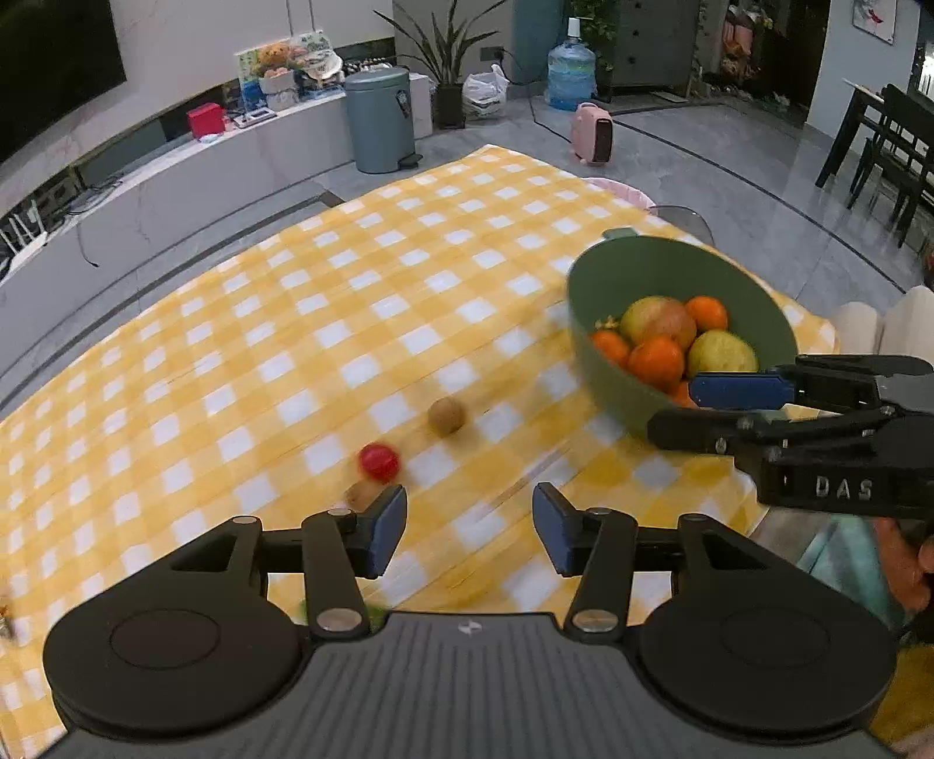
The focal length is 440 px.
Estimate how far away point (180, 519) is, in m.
0.282
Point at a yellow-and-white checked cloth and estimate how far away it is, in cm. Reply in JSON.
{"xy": [244, 393], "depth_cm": 36.0}
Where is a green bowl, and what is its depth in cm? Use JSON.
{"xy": [624, 270], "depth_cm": 37.1}
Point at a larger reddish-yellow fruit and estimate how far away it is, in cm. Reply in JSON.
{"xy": [657, 314], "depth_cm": 33.0}
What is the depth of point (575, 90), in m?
1.980
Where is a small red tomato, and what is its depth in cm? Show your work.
Position in the image: (377, 459)
Endpoints: (359, 451), (398, 471)
Size in pixels = sqrt((398 - 359)**2 + (471 - 451)**2) = 44 px
Actual size ~ 3.1 cm
Depth = focal length * actual size / size in pixels = 440 * 3.1 / 44 = 31.0 cm
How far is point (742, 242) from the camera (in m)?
1.257
